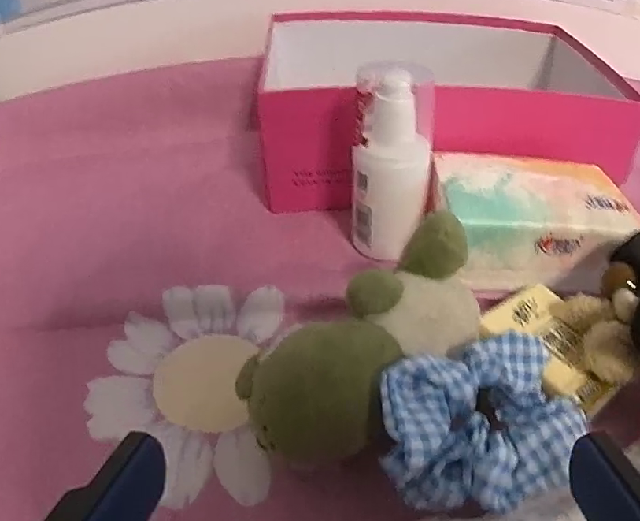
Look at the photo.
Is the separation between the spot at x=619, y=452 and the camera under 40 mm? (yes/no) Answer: No.
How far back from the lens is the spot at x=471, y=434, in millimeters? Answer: 150 mm.
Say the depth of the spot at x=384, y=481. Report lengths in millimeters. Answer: 183 mm.
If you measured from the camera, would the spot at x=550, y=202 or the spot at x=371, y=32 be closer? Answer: The spot at x=550, y=202.
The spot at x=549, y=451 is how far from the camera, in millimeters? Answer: 143 mm.
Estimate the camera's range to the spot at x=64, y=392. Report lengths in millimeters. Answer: 222 mm.
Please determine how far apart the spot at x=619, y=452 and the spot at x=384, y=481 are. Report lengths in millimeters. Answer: 120 mm.
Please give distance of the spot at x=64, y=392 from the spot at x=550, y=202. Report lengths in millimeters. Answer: 278 mm.
